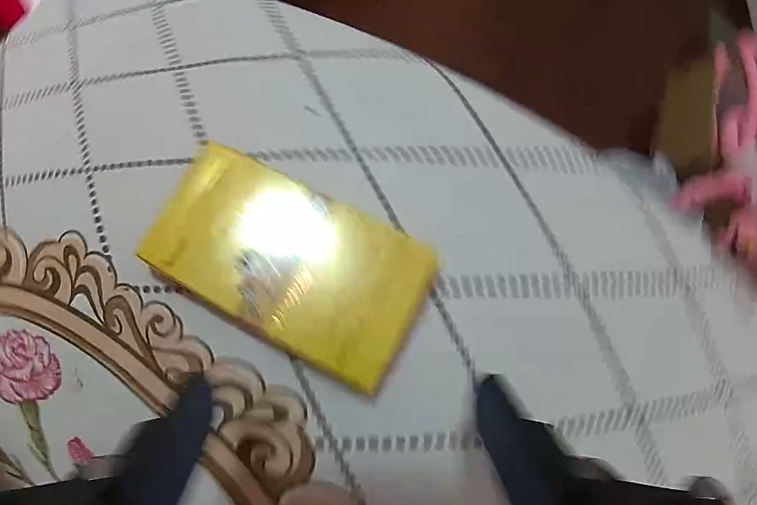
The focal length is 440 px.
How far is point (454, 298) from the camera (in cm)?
15.1
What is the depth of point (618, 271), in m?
0.15
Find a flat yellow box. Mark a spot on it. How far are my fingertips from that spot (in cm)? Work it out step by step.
Where the fingertips would meet: at (347, 388), depth ~ 12.9 cm
Flat yellow box: at (290, 266), depth ~ 15.2 cm
Ahead = object depth - fingertip depth = 15.2 - 12.9 = 2.3 cm
Right of the fingertips ~ -2.0 cm
Down from the fingertips ~ -3.7 cm
Straight-line distance = sqrt(ahead**2 + right**2 + down**2) = sqrt(2.3**2 + (-2.0)**2 + (-3.7)**2) = 4.8 cm
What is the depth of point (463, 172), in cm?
16.4
